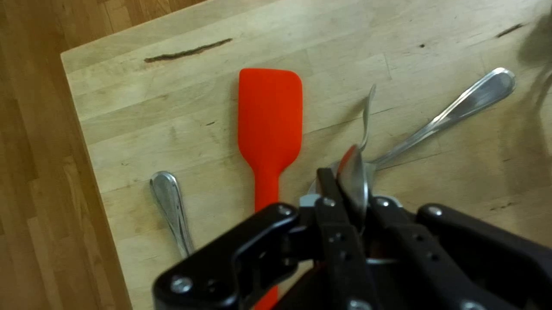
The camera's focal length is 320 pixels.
The range from the camera to pixel (58, 192) is 1314 millimetres.
In camera coordinates, pixel (204, 30) has a depth of 279 millimetres.
Pixel (484, 216) is at a depth of 257 millimetres.
From the lens, pixel (63, 162) is about 1309 millimetres away.
The estimated distance from pixel (427, 195) to pixel (204, 30) is 237 millimetres.
Measured from the camera, pixel (427, 195) is 262 millimetres away.
